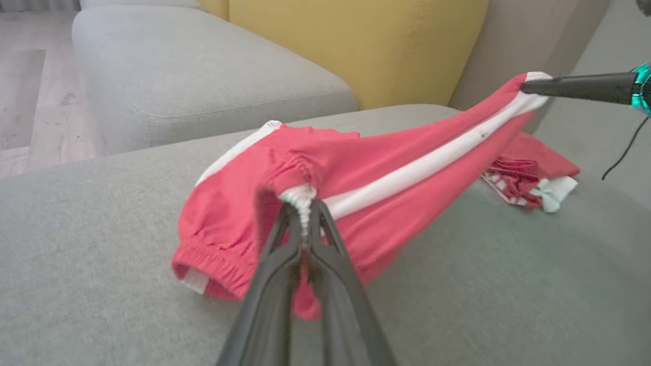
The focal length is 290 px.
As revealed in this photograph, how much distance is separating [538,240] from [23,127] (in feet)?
4.84

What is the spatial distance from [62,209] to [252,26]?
1.25 m

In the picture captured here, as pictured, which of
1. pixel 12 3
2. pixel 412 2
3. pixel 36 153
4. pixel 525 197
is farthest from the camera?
pixel 12 3

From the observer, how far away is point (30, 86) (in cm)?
117.9

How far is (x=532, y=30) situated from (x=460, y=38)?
17.3 cm

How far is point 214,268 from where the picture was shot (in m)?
0.18

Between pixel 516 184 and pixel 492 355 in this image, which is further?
pixel 516 184

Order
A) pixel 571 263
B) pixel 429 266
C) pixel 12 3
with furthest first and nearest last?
pixel 12 3, pixel 571 263, pixel 429 266

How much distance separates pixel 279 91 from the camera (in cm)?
64.6

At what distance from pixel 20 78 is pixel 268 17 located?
4.050 feet

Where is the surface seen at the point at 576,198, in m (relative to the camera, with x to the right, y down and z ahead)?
(0.353, 0.022, 0.426)

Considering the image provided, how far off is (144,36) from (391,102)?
708 mm

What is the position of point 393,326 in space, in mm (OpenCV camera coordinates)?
(48, 103, 211)

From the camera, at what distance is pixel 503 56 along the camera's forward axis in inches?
32.36

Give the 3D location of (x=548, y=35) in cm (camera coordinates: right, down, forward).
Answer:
(54.9, -36.4, 74.1)

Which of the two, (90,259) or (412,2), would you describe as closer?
(90,259)

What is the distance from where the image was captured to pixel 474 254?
0.936 ft

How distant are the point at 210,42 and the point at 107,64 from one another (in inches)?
10.64

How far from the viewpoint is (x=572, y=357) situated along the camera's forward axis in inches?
9.03

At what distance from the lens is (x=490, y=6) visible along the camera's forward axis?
0.82m

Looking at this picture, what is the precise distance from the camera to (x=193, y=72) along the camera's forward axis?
605 mm

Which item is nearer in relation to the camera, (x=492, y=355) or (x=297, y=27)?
(x=492, y=355)

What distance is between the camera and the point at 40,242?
0.21m
